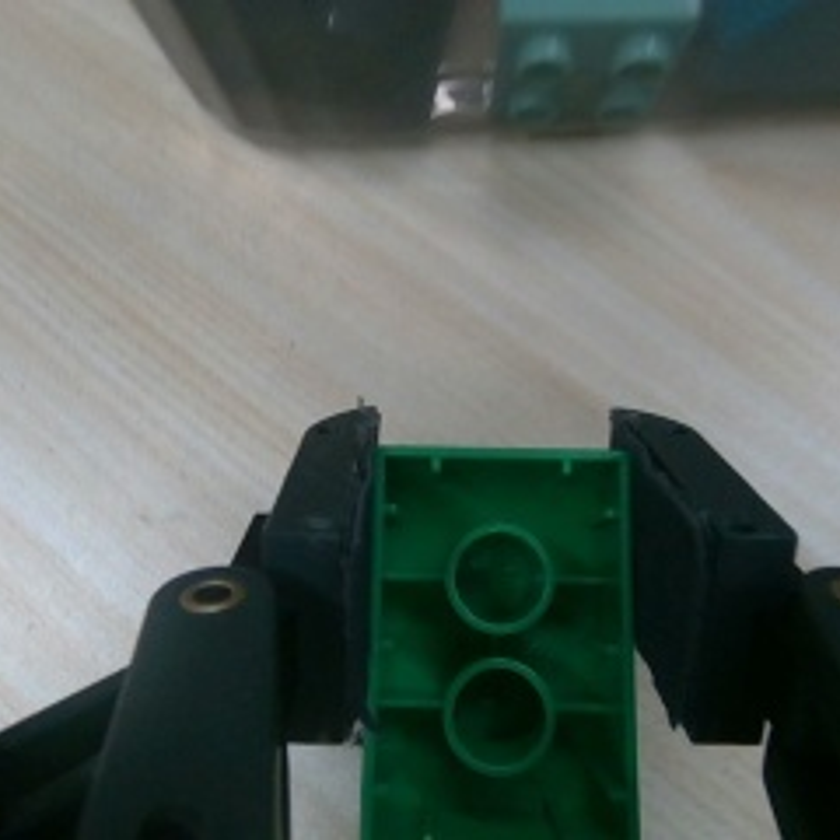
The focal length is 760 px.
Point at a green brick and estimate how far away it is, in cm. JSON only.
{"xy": [495, 614], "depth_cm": 8.4}
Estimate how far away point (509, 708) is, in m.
0.082
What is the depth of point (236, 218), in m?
0.151
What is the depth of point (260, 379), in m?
0.141
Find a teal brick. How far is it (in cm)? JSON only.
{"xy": [589, 57], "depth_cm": 12.7}
